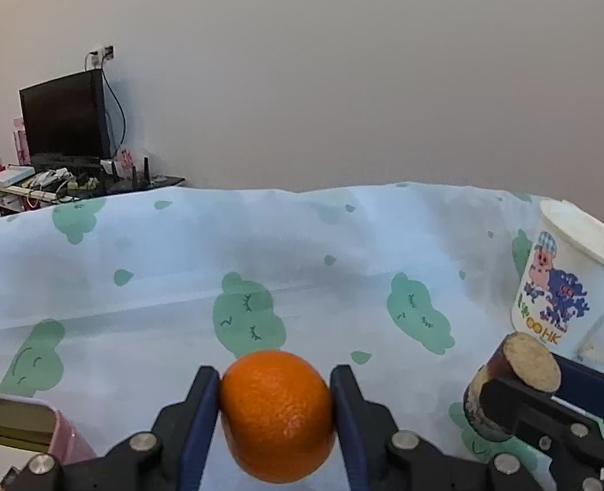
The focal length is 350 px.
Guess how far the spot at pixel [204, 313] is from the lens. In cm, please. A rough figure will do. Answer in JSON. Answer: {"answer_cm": 21}
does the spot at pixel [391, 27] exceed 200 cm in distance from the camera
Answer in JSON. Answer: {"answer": false}
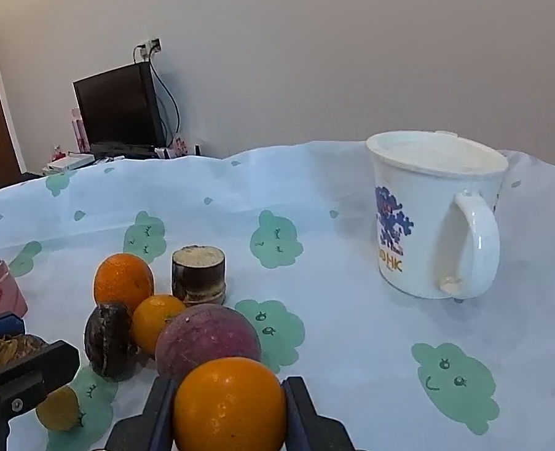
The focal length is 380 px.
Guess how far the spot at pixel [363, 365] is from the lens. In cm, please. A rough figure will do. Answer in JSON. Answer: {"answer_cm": 19}
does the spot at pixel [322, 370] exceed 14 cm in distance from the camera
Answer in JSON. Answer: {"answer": true}
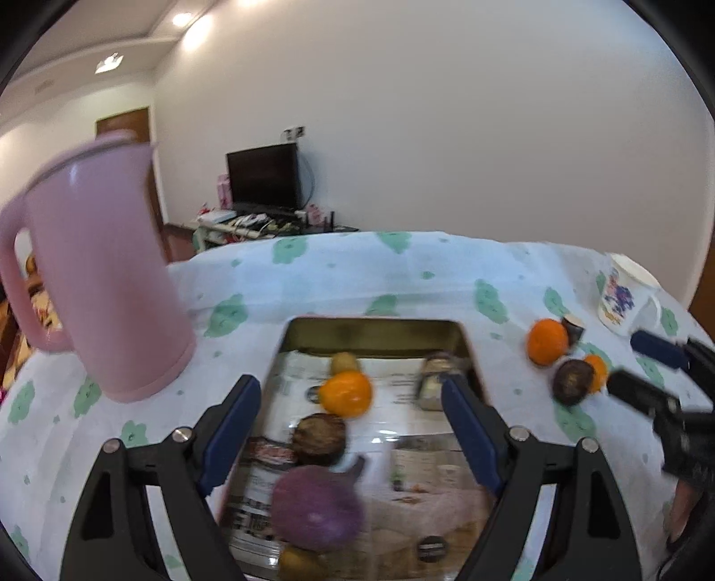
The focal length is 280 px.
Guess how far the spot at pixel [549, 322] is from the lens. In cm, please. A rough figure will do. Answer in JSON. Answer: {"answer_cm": 22}
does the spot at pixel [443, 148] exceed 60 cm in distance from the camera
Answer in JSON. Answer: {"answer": true}
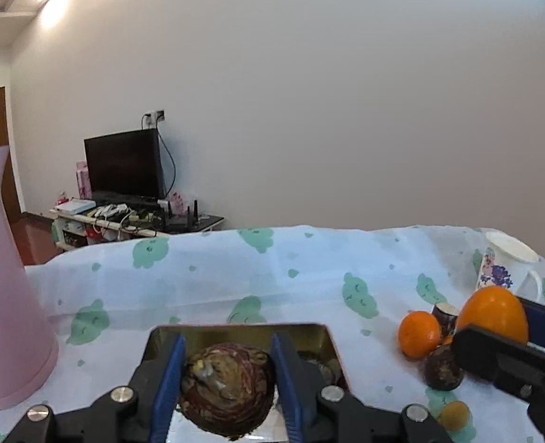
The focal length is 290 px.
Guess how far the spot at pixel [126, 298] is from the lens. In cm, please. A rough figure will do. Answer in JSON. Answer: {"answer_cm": 28}
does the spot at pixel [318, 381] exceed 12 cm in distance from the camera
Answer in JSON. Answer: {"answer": false}
